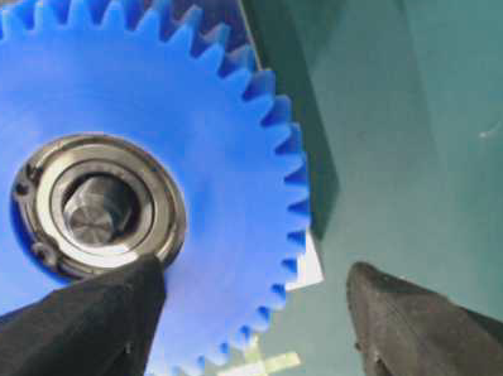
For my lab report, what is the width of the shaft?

14 mm

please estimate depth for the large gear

161 mm

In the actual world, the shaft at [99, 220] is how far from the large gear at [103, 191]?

6 mm

